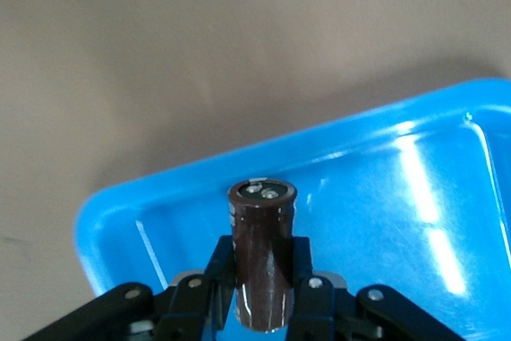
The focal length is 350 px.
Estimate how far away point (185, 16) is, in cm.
19.6
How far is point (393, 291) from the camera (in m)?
0.112
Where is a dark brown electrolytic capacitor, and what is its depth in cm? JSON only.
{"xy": [262, 259], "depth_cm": 14.1}
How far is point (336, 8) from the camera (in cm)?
18.5
